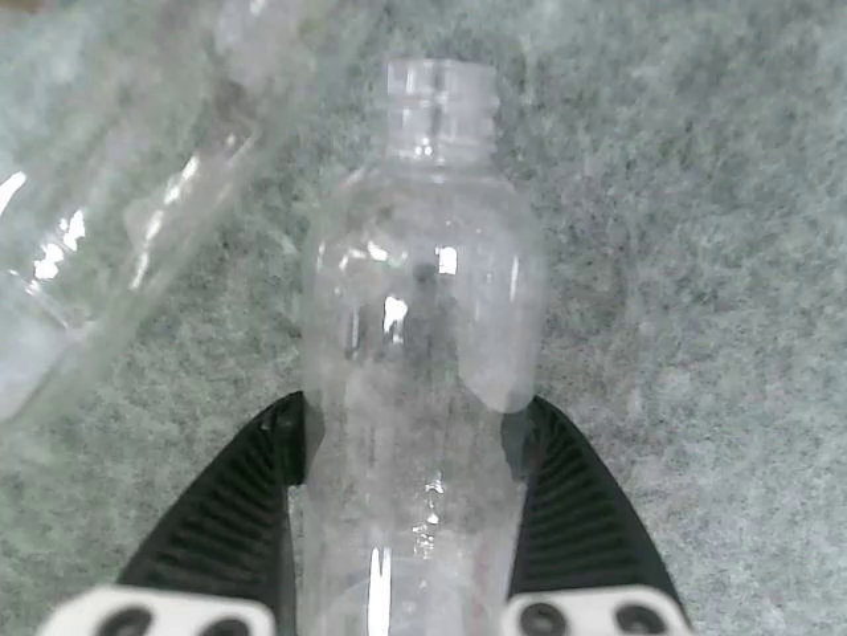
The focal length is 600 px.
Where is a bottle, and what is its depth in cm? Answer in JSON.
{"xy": [425, 268], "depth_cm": 11.3}
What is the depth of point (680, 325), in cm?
13.4
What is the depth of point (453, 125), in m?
0.108
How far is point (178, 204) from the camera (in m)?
0.116
